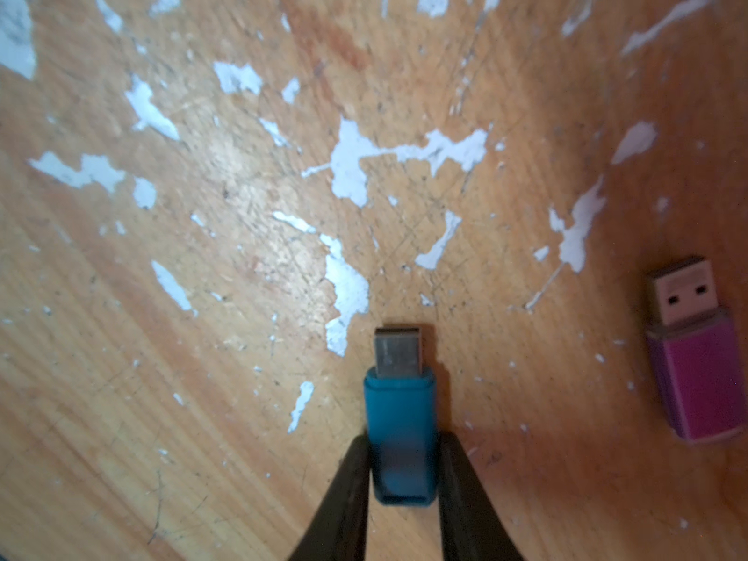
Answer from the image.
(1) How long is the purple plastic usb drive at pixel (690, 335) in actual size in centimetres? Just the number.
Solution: 4.7
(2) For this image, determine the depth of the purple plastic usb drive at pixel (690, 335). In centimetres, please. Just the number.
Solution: 7.6
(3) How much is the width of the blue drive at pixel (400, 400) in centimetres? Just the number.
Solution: 1.9
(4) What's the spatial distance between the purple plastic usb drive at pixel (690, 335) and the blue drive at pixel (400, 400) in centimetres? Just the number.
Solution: 7.3
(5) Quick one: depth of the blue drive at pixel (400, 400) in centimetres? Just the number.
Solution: 8.5
